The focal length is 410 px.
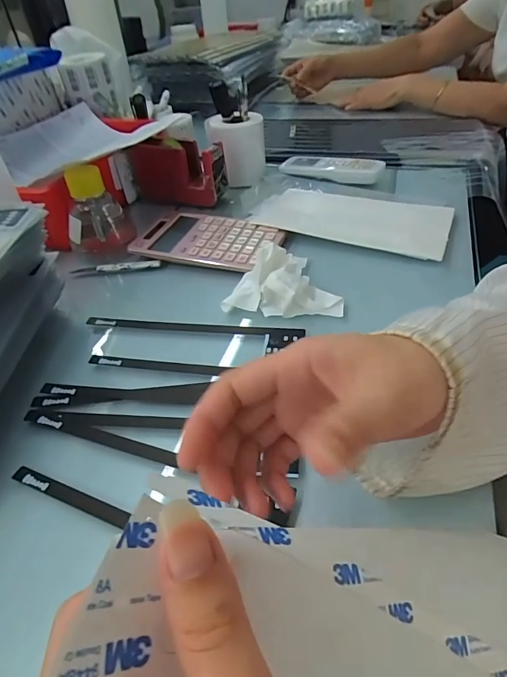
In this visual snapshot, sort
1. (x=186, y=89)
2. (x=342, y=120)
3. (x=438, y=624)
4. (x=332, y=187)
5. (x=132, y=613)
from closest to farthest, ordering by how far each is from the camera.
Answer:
1. (x=132, y=613)
2. (x=438, y=624)
3. (x=332, y=187)
4. (x=342, y=120)
5. (x=186, y=89)

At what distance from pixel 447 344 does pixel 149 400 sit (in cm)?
23.9

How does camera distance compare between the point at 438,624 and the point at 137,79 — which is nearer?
the point at 438,624

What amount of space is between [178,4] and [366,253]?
2.159 m

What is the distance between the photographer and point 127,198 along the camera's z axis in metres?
0.638

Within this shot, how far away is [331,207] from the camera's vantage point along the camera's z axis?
568 mm

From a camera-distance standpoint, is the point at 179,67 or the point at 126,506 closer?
the point at 126,506

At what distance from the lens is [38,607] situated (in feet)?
0.777

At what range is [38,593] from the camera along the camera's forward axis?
0.243m

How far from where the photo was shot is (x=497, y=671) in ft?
0.559

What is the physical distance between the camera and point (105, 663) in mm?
102

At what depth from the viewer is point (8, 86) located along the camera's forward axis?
65.0 centimetres

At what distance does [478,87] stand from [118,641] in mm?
986

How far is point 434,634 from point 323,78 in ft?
3.620

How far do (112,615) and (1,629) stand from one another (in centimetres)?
18.4

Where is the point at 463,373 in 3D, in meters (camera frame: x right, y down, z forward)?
(0.096, 0.016, 0.189)

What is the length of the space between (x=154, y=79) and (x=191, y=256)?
744 mm

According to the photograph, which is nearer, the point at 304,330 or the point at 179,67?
the point at 304,330

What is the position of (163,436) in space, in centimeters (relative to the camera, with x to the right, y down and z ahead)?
(-6.8, 7.4, 31.5)

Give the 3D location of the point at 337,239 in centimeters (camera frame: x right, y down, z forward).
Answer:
(9.9, -11.7, 49.1)

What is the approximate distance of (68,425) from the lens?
1.085ft

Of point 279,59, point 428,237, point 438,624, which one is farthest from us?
point 279,59

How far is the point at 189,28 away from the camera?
5.204 ft
